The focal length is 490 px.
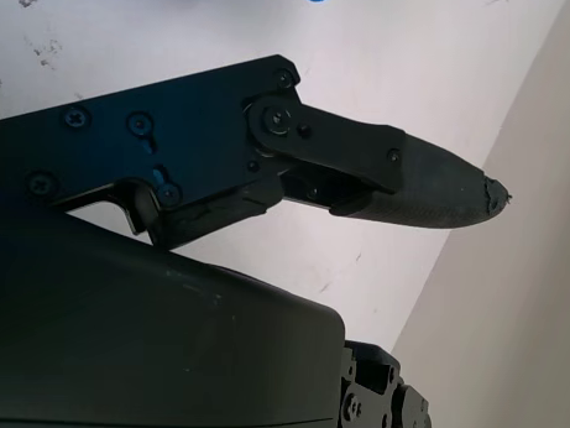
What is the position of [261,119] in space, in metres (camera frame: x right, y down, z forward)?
(-0.004, -0.016, 0.081)

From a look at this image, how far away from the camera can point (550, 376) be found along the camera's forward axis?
1.677 feet

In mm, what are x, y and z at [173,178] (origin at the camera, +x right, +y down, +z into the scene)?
(-17, -5, 74)

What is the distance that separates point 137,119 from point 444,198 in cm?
6.3

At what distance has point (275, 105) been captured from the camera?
0.083 meters

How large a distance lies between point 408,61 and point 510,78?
25.9 centimetres

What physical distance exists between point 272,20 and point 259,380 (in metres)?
0.225

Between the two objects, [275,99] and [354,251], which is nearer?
[275,99]

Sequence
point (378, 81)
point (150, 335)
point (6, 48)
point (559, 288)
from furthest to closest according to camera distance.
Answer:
point (559, 288) → point (378, 81) → point (6, 48) → point (150, 335)

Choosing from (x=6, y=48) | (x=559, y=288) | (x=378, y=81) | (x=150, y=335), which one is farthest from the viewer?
(x=559, y=288)

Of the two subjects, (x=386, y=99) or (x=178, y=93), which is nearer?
(x=178, y=93)

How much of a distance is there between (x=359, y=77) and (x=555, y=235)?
364 millimetres

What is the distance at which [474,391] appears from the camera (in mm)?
531

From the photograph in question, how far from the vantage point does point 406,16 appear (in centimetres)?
36.1

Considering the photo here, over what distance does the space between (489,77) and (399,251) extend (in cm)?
22.2

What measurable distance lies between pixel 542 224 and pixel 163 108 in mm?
587

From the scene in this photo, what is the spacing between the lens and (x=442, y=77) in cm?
43.5

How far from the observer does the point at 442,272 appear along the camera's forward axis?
0.581 metres

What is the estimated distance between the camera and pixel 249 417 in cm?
7.5

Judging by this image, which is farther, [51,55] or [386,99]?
[386,99]

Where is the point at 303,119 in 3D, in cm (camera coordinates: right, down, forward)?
(0.3, -1.7, 8.5)

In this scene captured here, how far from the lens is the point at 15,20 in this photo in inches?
6.76

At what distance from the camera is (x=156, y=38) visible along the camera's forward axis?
212mm
